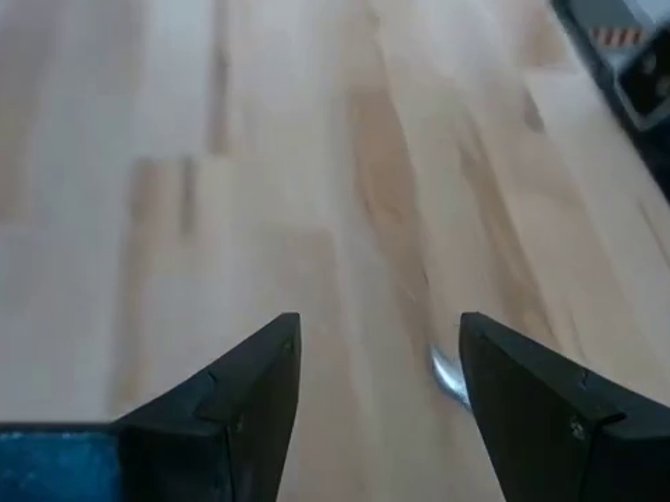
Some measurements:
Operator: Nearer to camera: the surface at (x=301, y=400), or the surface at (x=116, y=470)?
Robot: The surface at (x=116, y=470)
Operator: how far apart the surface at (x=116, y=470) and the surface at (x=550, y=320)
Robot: 198 mm
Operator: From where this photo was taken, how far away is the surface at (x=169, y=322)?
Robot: 175 mm
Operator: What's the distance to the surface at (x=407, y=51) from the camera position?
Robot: 282 mm
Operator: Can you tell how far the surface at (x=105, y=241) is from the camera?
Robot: 189 mm
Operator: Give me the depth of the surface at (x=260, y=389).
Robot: 70 mm
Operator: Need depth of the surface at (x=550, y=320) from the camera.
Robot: 197 mm
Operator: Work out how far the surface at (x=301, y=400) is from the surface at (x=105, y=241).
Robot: 104 mm
